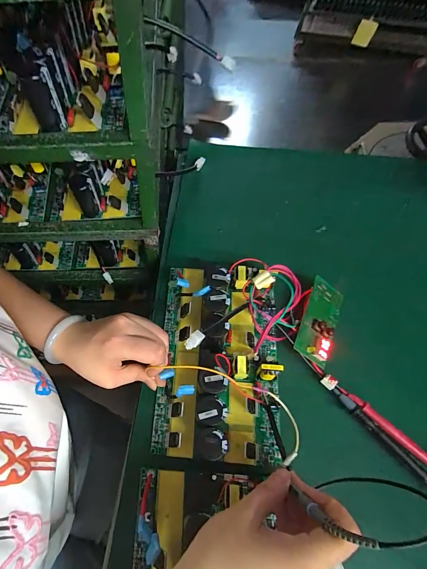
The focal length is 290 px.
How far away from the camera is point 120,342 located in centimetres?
26.2

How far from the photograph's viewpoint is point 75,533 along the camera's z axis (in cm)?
37.8

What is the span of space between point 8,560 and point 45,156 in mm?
369

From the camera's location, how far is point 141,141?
318 mm

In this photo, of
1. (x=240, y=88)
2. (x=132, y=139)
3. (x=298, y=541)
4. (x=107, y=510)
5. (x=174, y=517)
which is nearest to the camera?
(x=298, y=541)

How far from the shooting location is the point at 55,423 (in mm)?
240

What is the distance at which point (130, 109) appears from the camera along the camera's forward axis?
0.293 meters

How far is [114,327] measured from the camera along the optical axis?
270 millimetres

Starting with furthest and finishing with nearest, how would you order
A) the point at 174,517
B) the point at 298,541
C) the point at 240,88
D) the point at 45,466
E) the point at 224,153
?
1. the point at 240,88
2. the point at 224,153
3. the point at 174,517
4. the point at 45,466
5. the point at 298,541

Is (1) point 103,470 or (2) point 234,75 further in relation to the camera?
(2) point 234,75

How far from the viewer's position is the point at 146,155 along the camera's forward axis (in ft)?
1.085

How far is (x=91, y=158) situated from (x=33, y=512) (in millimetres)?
343

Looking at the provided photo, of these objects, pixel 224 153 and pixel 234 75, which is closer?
pixel 224 153

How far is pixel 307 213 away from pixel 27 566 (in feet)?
1.722

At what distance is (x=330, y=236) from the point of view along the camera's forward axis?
47.8 cm

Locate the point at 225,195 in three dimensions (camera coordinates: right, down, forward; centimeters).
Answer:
(0.8, -13.2, 51.7)

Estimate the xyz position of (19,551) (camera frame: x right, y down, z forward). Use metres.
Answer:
(-0.146, 0.202, 0.167)

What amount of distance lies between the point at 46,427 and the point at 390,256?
480 mm

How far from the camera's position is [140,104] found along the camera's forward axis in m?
0.290

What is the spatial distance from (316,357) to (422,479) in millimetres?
146

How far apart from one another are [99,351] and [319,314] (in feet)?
0.859

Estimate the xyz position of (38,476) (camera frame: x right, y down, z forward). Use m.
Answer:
(-0.151, 0.165, 0.203)

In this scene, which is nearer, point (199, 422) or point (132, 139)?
point (199, 422)
